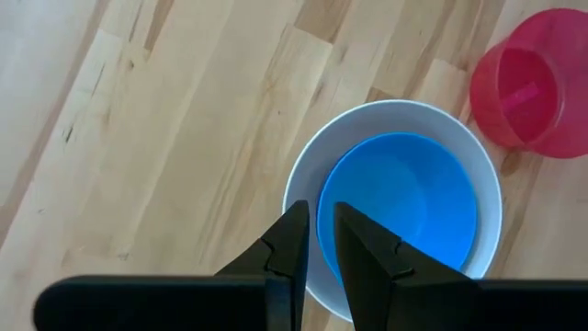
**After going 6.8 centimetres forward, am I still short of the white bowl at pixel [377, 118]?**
yes

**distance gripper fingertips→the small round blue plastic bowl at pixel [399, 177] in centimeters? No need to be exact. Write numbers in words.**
seventeen centimetres

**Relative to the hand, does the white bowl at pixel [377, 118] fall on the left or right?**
right

